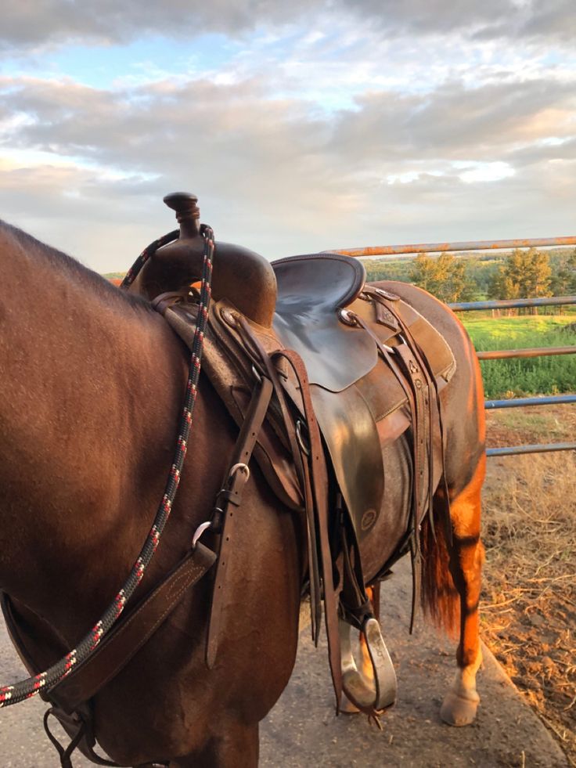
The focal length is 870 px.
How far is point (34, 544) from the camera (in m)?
1.09
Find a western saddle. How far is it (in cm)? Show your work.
Position in the image: (314, 408)
Endpoints: (192, 196), (392, 701)
Span in pixels = √((392 − 192)² + (701 − 196)²) = 543 px
True span ≈ 88.2 cm
Distance = focal length × true span ÷ span in pixels = 870 × 88.2 ÷ 543 = 141.3 cm
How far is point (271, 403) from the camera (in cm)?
126.6
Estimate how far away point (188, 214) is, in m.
1.36
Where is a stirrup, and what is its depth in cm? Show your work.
Position in the image: (379, 667)
Endpoints: (364, 621), (376, 712)
Span in pixels = √((376 − 364)² + (712 − 621)²) = 92 px
True span ≈ 16.2 cm
Distance = focal length × true span ÷ span in pixels = 870 × 16.2 ÷ 92 = 153.2 cm
